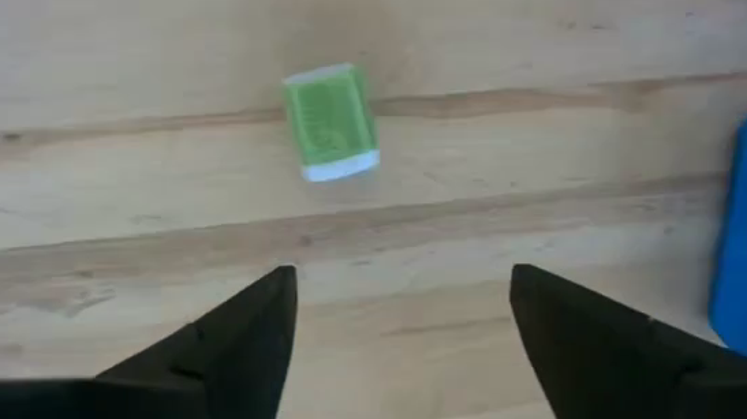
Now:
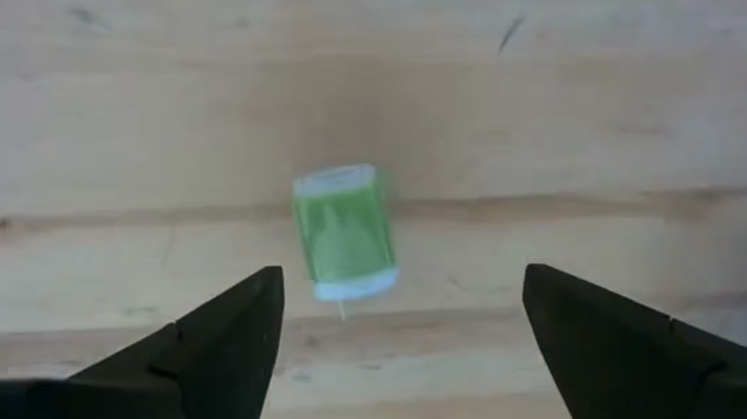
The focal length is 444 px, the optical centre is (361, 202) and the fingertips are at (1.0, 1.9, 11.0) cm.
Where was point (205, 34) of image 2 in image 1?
out of view
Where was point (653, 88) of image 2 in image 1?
out of view
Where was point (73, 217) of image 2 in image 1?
[76, 127]
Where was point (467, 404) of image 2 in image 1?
[451, 294]
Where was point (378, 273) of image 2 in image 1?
[362, 154]
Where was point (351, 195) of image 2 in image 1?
[335, 83]
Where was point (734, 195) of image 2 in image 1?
[670, 86]
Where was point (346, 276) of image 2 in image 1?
[333, 158]
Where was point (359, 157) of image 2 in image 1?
[338, 58]
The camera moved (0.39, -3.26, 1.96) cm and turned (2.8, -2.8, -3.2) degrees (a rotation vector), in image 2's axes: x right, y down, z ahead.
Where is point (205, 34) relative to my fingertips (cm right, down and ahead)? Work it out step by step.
In image 1: out of view, so can't triangulate
Estimated depth ~ 14.0 cm
Right of the camera = (x - centre x) * depth / focal length = (205 - 361) * 14.0 / 444 = -4.9 cm
Down from the camera = (y - centre y) * depth / focal length = (34 - 202) * 14.0 / 444 = -5.3 cm
From the fingertips = (right, down, depth) - fingertips = (-4.9, -5.3, 14.0) - (1.0, 1.9, 11.0) = (-5.9, -7.2, 3.0) cm
Is that point where the fingertips would close? no
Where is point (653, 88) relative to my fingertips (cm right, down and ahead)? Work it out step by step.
In image 1: out of view, so can't triangulate
Estimated depth ~ 15.4 cm
Right of the camera ~ 10.3 cm
Down from the camera ~ -4.0 cm
From the fingertips = (right, down, depth) - fingertips = (10.3, -4.0, 15.4) - (1.0, 1.9, 11.0) = (9.3, -5.9, 4.4) cm
Is that point where the fingertips would close? no
